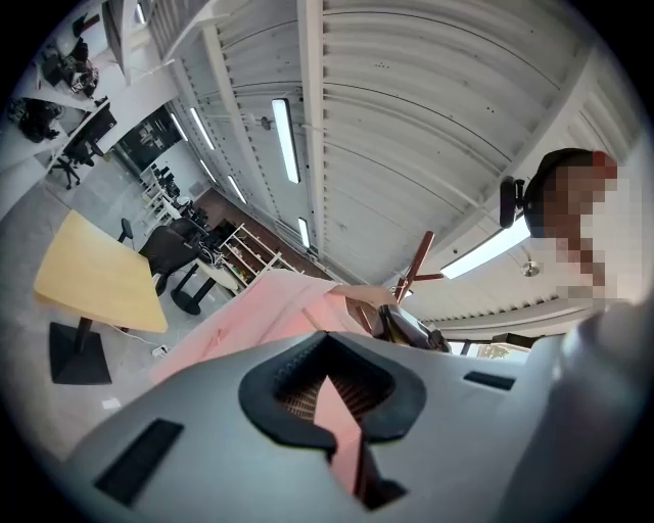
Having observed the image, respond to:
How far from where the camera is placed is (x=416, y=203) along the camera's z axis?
1.621m

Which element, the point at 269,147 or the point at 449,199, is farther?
the point at 269,147

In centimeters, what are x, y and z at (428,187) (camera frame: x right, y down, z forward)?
(105.6, -75.8, 135.6)

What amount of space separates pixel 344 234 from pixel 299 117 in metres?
2.304

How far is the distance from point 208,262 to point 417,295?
412.0 cm

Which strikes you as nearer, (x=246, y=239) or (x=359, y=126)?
(x=359, y=126)

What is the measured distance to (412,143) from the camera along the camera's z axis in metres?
1.114

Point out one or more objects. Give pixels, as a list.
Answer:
- pink fabric [343,429]

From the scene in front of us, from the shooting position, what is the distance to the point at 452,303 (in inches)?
100.80

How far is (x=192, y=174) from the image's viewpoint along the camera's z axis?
4.086 m

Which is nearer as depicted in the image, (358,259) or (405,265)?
(405,265)

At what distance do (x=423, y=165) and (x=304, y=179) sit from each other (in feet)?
6.662

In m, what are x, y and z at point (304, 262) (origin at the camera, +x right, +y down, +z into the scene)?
(-0.717, 0.064, 4.704)

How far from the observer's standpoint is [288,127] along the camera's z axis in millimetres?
1370

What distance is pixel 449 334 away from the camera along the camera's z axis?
2921 mm

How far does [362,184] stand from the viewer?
1.934 metres

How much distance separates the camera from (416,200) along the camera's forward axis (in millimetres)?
1585

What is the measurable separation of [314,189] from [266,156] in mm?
1472
